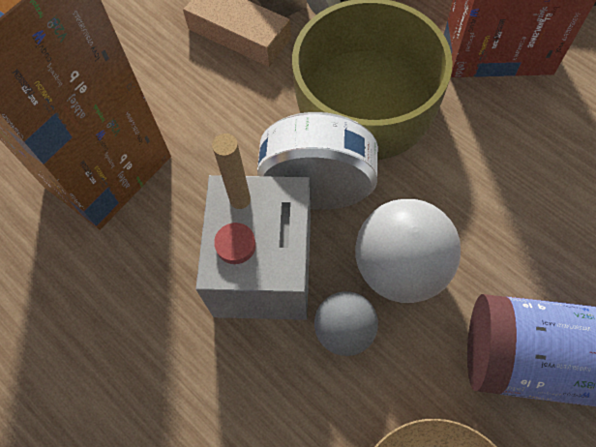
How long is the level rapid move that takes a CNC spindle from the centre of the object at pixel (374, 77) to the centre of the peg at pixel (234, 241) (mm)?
About 182 mm
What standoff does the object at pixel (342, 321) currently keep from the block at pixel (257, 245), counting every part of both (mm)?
About 7 mm
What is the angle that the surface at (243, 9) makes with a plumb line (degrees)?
About 90°
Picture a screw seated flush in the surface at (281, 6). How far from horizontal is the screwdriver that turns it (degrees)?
About 0°
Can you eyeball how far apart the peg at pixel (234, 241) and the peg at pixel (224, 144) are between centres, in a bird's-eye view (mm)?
About 33 mm
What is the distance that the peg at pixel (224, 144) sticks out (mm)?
About 67 mm
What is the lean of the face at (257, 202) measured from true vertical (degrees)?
About 90°
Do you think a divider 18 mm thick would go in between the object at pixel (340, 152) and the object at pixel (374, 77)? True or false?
False
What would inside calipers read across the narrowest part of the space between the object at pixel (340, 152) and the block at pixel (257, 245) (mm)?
About 5 mm
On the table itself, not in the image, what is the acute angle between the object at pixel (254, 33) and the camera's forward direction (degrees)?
About 55°
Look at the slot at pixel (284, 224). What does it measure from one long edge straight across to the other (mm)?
About 6 mm
